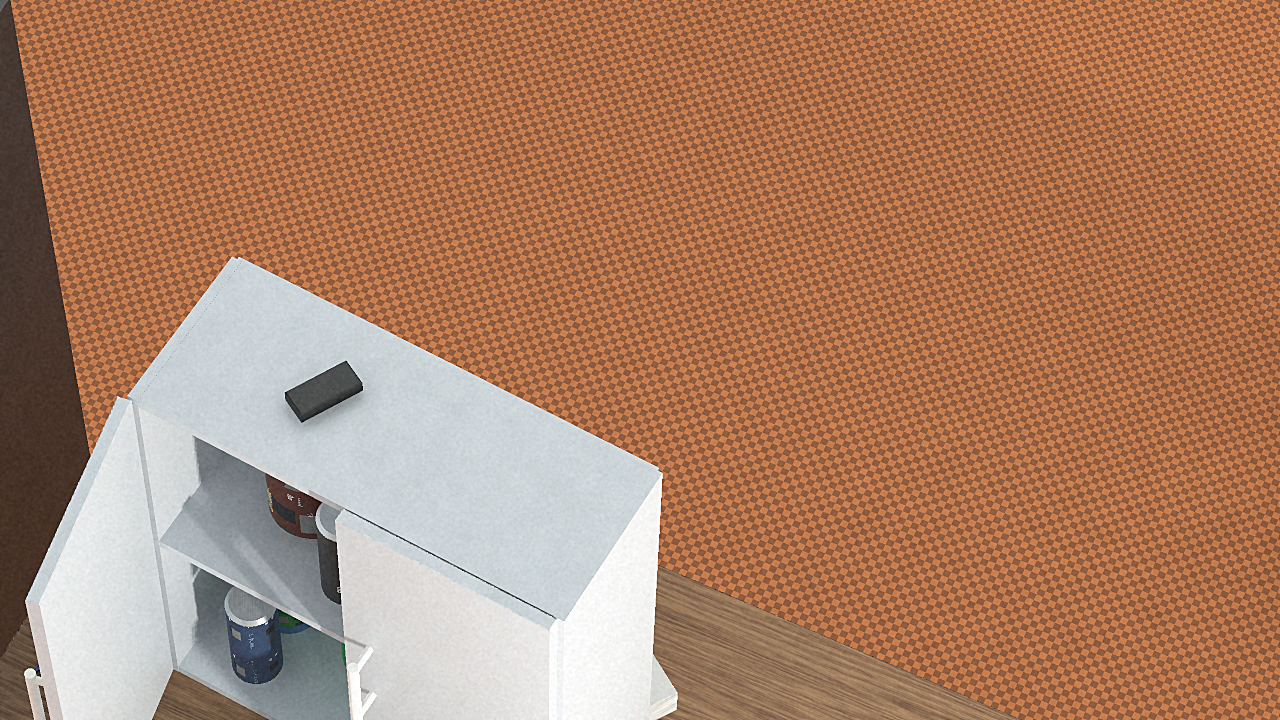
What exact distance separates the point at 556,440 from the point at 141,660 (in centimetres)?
57.8

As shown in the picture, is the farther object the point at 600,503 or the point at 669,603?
the point at 669,603

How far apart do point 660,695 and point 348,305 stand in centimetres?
140.4

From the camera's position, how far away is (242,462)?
13.509 ft

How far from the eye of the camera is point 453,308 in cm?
553.3

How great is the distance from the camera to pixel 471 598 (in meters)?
3.76

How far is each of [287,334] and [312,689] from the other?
1.762ft

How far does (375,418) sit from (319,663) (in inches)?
21.00

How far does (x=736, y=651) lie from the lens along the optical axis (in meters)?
4.33

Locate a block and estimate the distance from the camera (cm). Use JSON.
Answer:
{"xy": [323, 391], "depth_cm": 383.6}

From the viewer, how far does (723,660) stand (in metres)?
4.32

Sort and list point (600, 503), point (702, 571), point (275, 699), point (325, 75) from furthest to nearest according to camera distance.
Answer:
1. point (325, 75)
2. point (702, 571)
3. point (275, 699)
4. point (600, 503)

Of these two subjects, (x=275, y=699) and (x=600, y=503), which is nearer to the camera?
(x=600, y=503)

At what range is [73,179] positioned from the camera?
18.468ft

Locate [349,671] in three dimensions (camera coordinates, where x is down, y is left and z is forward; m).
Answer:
(0.296, 0.276, 3.939)

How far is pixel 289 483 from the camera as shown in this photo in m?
3.81

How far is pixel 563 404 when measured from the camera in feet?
17.91

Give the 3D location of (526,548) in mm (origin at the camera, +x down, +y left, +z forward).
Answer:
(171, 103, 3771)
